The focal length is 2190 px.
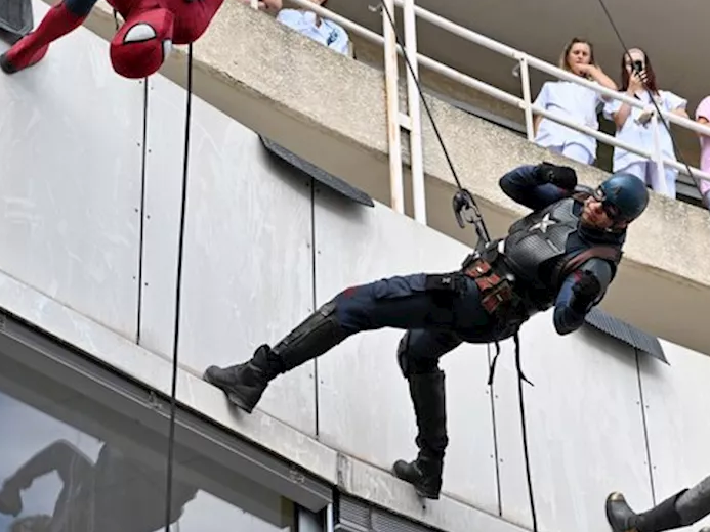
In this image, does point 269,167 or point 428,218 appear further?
point 428,218

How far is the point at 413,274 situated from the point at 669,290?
4694 mm

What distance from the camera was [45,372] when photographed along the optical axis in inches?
347

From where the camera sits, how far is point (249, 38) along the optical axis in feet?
42.4

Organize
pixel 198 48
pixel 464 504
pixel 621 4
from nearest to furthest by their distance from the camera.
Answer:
1. pixel 464 504
2. pixel 198 48
3. pixel 621 4

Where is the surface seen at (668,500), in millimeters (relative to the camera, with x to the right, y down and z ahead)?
(1607, 1206, 11175)

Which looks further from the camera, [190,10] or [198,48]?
[198,48]

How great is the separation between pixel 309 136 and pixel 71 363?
4.57 m

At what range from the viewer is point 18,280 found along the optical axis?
892 centimetres

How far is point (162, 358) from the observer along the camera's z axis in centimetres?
937

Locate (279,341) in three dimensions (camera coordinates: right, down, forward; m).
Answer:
(-0.35, 0.34, 10.06)

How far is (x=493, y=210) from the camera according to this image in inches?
547

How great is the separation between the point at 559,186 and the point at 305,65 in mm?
3610

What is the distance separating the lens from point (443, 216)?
14.0 metres

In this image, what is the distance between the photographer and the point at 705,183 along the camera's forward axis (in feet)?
51.3

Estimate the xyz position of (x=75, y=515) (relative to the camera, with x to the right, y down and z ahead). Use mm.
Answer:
(-1087, 971, 8592)

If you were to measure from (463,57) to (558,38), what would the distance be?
2.77 feet

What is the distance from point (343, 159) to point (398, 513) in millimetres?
3782

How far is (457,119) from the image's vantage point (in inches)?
548

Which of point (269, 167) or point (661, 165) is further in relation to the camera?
point (661, 165)

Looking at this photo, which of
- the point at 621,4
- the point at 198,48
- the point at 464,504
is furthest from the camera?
the point at 621,4

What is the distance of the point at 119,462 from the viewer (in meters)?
8.91

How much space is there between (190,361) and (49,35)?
5.01 feet
